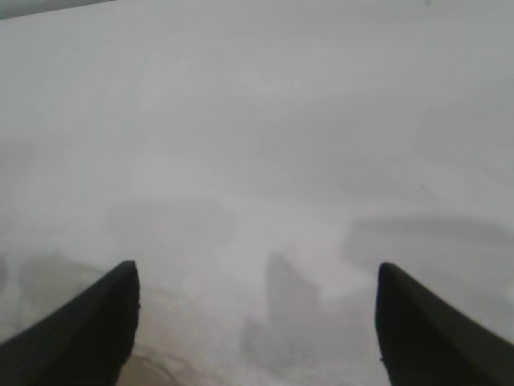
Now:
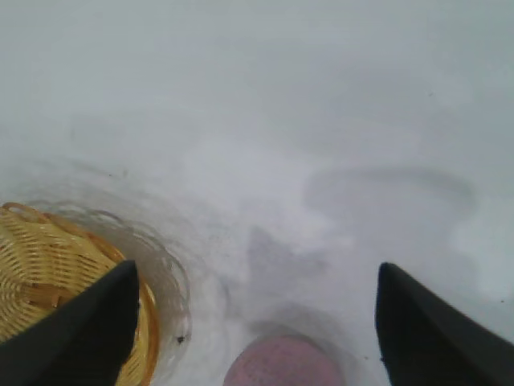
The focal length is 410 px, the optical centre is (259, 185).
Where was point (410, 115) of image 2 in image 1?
[408, 210]
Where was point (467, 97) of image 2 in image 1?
[464, 185]
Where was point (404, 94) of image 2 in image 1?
[397, 190]
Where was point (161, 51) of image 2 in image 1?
[158, 178]
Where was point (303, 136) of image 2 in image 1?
[303, 245]
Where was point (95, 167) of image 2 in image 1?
hidden
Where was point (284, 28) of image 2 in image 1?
[269, 141]
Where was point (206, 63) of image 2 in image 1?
[201, 184]
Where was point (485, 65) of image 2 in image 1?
[474, 150]
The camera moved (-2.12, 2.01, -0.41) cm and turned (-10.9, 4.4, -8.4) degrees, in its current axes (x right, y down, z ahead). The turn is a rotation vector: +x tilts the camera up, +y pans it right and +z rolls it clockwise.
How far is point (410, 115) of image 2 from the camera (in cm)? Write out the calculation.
Match in image 1: (408, 210)
Lens distortion: small
Without the rotation = (408, 210) rotated by (10.9, -4.4, 8.4) degrees = (374, 151)
Disparity in x = 374 - 410 = -36 px
Pixels from centre = 374 - 259 = 115 px
Depth = (focal length * move right - pixels from centre * move ahead) / disparity = (410 * (-2.12) - 115 * (-0.41)) / (-36) = (-869.2 - (-47.15)) / (-36) = -822.05 / (-36) = 22.8 cm
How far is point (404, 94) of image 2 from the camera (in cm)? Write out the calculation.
Match in image 1: (397, 190)
Lens distortion: small
Without the rotation = (397, 190) rotated by (10.9, -4.4, 8.4) degrees = (368, 130)
Disparity in x = 368 - 404 = -36 px
Pixels from centre = 368 - 259 = 109 px
Depth = (focal length * move right - pixels from centre * move ahead) / disparity = (410 * (-2.12) - 109 * (-0.41)) / (-36) = (-869.2 - (-44.69)) / (-36) = -824.51 / (-36) = 22.9 cm
